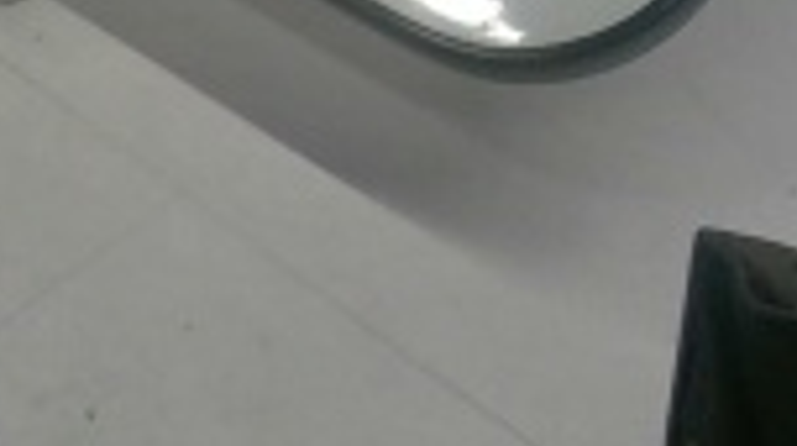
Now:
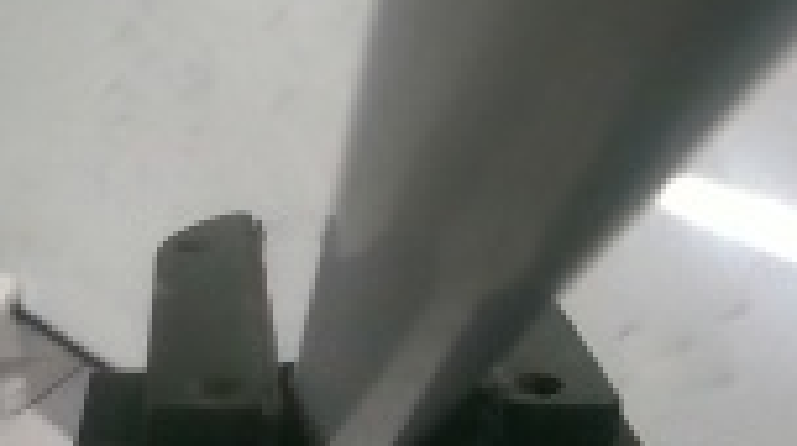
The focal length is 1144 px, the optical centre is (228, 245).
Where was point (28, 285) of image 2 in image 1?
out of view
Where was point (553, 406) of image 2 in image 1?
on the gripper
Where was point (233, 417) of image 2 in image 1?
on the gripper
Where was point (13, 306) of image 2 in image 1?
out of view
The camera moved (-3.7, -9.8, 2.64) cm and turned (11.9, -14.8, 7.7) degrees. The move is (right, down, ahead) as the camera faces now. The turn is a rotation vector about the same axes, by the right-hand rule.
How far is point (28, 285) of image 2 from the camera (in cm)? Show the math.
Match in image 1: out of view, so can't triangulate
Depth by eye ~ 30.3 cm
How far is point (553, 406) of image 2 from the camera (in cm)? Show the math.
Match in image 1: it moves with the camera, so can't triangulate
Depth by eye ~ 7.6 cm
